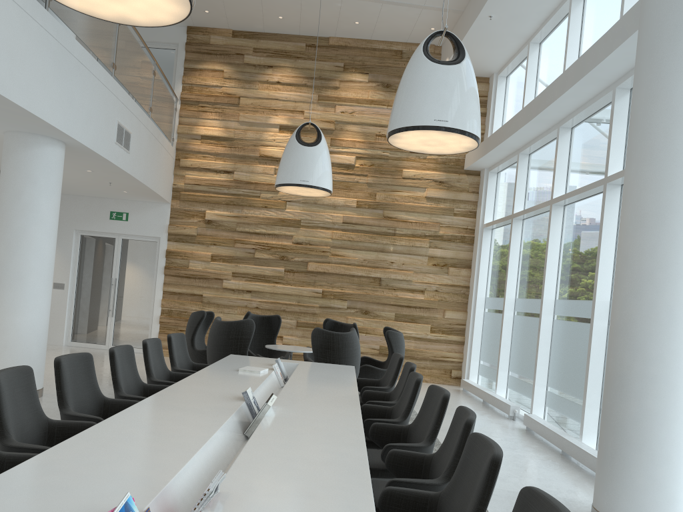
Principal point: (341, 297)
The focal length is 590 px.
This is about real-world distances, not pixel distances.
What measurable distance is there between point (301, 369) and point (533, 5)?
6574 mm

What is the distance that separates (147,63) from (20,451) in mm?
7984

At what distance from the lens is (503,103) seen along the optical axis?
11.4 m

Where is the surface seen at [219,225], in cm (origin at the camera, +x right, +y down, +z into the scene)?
(-246, -144, 1195)

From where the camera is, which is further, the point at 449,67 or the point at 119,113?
the point at 119,113

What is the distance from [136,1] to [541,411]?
7.17m

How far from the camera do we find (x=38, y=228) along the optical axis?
6.90 meters

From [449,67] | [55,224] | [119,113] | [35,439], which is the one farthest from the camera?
[119,113]

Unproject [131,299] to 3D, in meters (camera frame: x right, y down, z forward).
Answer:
(-4.32, 0.04, 12.15)

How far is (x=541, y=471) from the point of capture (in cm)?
595

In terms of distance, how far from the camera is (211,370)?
568 centimetres

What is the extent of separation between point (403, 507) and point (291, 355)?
20.1 ft

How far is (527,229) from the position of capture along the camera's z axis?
9639 mm

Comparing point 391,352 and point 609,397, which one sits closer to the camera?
point 609,397

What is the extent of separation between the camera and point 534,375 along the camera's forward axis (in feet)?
27.4

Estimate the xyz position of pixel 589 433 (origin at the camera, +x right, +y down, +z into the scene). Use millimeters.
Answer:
(2820, 1552, 6713)

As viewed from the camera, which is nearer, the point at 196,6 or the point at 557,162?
the point at 557,162

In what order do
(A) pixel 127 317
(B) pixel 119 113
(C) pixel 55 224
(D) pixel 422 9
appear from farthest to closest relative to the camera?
1. (A) pixel 127 317
2. (D) pixel 422 9
3. (B) pixel 119 113
4. (C) pixel 55 224

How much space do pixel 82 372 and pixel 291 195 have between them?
803 centimetres

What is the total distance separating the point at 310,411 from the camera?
4.16 metres

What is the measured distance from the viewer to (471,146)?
5.57 m

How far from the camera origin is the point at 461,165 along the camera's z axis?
38.5 ft

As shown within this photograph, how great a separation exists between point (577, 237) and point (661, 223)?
3.51 metres
